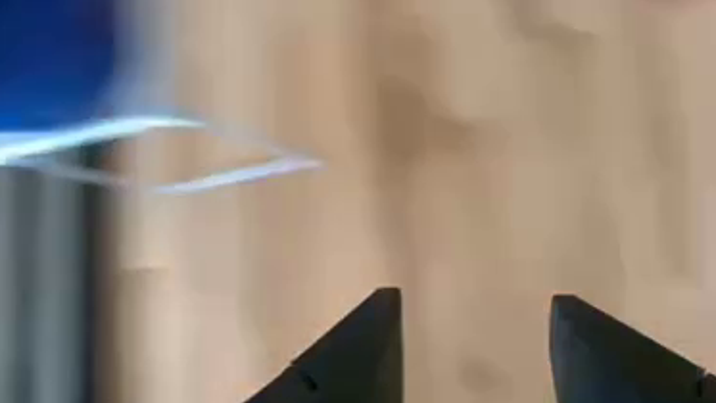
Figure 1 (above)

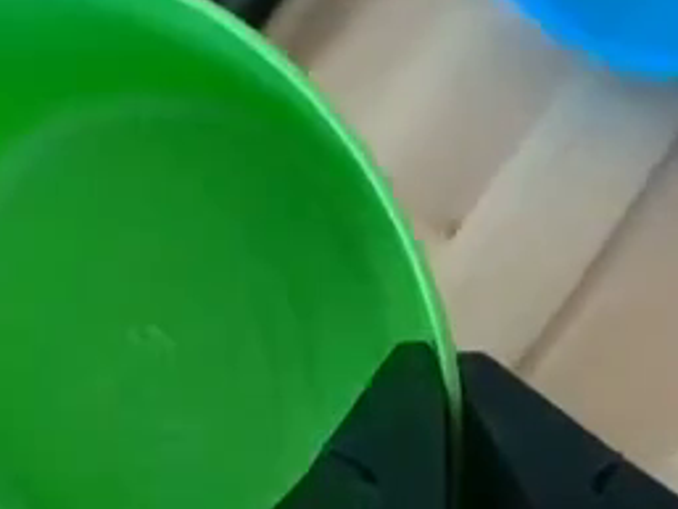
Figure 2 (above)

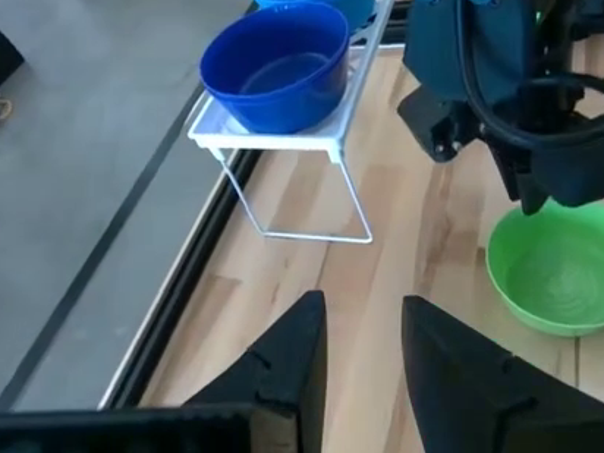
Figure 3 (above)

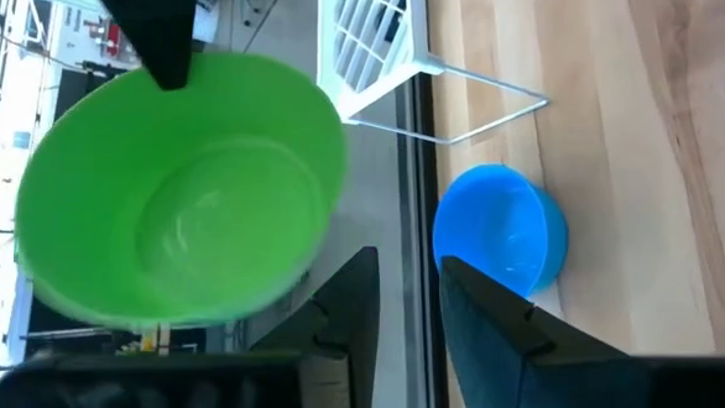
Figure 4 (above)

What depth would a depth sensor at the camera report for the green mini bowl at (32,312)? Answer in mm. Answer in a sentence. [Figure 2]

Looking through the camera, the green mini bowl at (32,312) is about 152mm away.

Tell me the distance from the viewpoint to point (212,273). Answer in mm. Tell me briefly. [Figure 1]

From the lens, point (212,273) is about 452mm away.

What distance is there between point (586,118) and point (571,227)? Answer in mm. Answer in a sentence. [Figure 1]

The direct distance between point (586,118) and point (571,227) works out to 65mm.

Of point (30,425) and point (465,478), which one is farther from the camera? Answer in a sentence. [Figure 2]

Seen from the camera, of point (465,478) and point (30,425) the further one is point (30,425).

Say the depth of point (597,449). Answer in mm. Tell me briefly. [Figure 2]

Point (597,449) has a depth from the camera of 77mm.

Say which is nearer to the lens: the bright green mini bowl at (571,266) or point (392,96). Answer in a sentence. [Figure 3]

Comparing the bright green mini bowl at (571,266) and point (392,96), the smaller distance from the camera belongs to the bright green mini bowl at (571,266).

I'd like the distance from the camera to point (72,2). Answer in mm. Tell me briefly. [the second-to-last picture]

The estimated depth of point (72,2) from the camera is 3412mm.

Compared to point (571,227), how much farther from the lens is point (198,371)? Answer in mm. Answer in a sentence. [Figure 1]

Compared with point (571,227), point (198,371) is farther from the lens by 95mm.

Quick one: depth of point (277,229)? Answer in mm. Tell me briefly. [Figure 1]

Measured from the camera, point (277,229) is 435mm away.

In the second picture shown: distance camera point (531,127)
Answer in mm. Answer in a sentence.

Judging by eye, point (531,127) is 257mm from the camera.

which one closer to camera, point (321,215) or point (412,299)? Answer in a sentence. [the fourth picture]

In the comparison between point (321,215) and point (412,299), the closer to the camera is point (321,215).

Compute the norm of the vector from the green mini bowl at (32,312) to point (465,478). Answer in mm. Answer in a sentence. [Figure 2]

Between the green mini bowl at (32,312) and point (465,478), the distance is 93mm.

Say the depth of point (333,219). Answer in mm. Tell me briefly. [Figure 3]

The camera is separated from point (333,219) by 504mm.

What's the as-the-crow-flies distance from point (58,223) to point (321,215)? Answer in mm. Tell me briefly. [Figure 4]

Point (58,223) and point (321,215) sit about 101mm from each other.

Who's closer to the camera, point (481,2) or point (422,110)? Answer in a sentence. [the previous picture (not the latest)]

Weighing point (481,2) against point (422,110) for camera distance, the nearer is point (481,2).

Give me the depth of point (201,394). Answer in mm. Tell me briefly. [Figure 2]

Point (201,394) appears at a camera distance of 146mm.

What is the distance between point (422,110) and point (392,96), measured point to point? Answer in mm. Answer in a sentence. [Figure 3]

The vector from point (422,110) to point (392,96) has a length of 305mm.

